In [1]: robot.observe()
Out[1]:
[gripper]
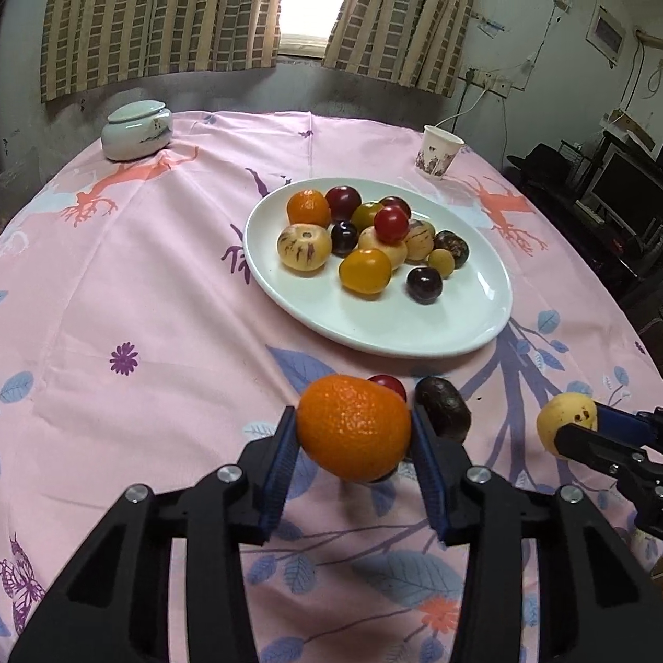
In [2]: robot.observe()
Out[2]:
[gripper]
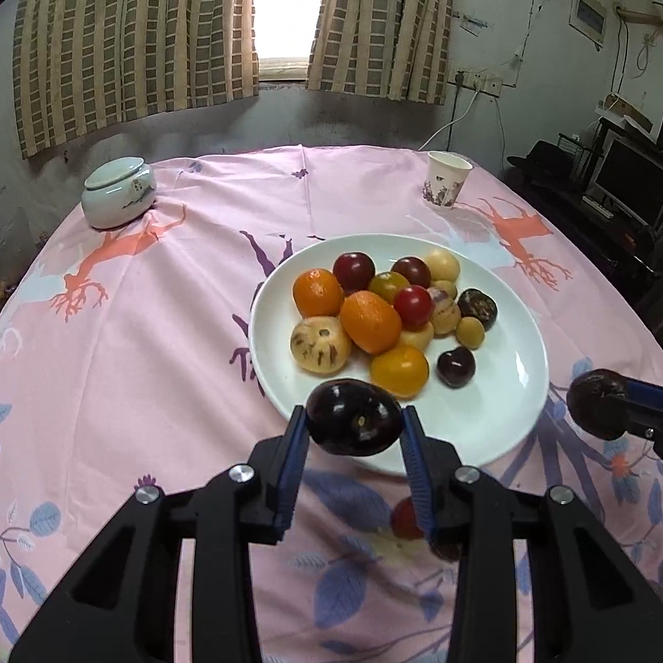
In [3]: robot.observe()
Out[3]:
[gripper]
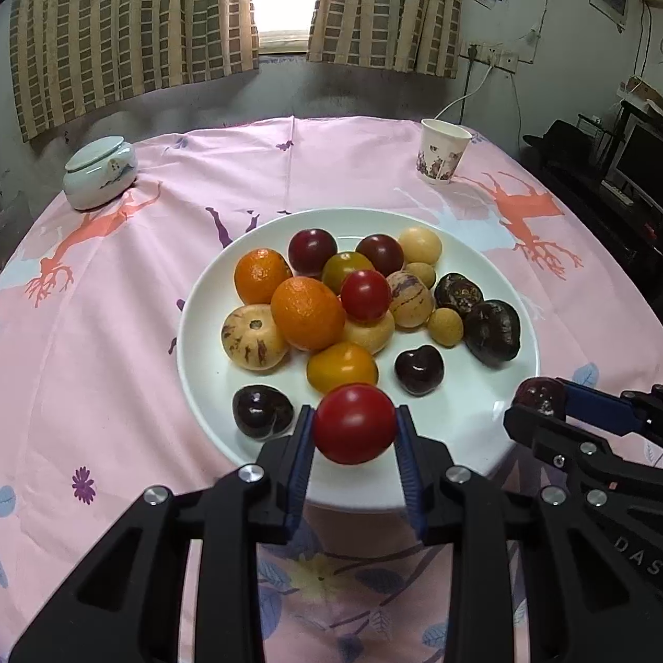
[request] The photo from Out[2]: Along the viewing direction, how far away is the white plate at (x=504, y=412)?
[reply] roughly 0.233 metres
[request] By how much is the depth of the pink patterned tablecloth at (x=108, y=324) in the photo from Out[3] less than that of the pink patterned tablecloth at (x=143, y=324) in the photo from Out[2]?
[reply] 0.039 metres
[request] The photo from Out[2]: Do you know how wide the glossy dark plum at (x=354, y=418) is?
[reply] roughly 0.034 metres
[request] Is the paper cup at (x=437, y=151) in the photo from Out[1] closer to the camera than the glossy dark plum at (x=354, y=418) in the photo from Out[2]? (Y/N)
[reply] N
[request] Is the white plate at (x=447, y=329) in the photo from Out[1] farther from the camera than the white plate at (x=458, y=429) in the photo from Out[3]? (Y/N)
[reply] Y
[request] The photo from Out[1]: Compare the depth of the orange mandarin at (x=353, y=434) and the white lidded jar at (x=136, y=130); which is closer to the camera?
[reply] the orange mandarin
